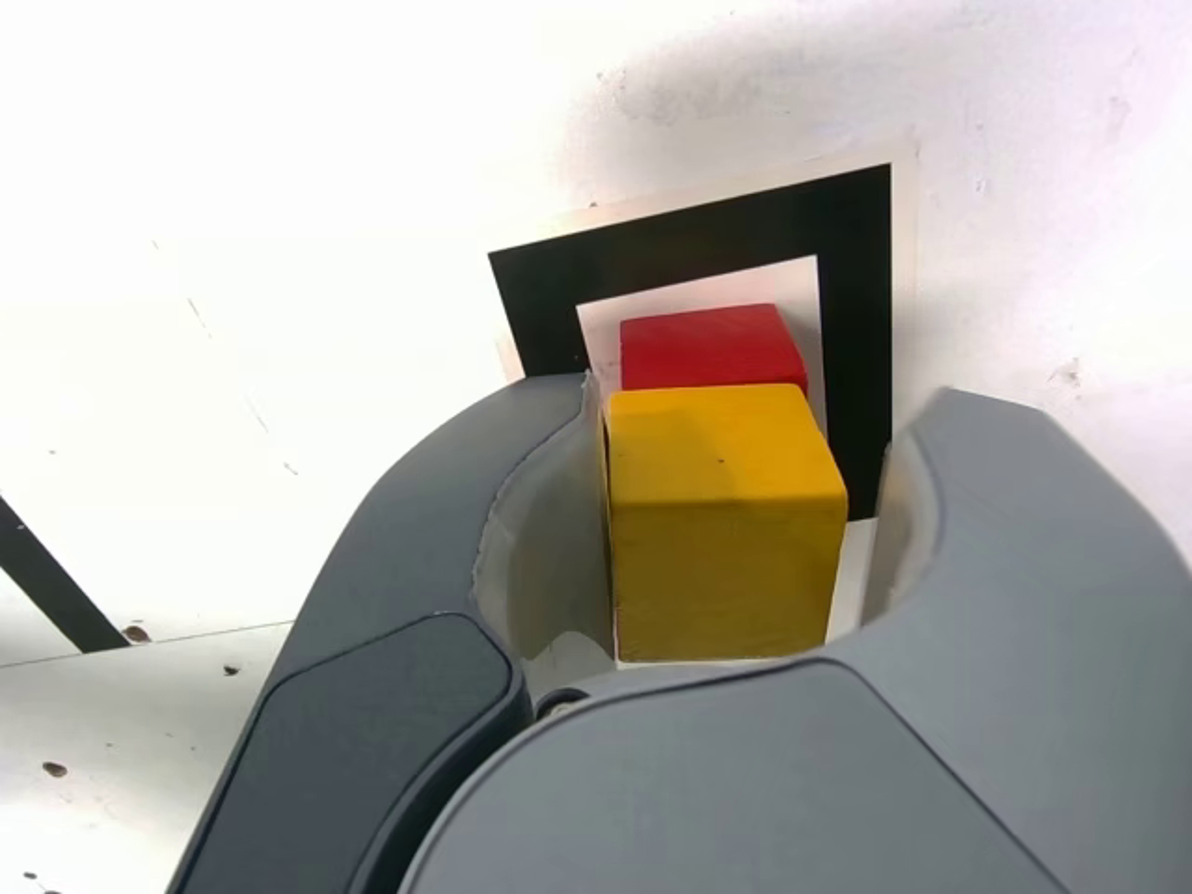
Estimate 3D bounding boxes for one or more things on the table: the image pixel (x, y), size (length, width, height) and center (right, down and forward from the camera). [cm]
1. red block: [736, 345]; [3.9, 0.5, 3.9]; [2.5, -2.5, 17.1] cm

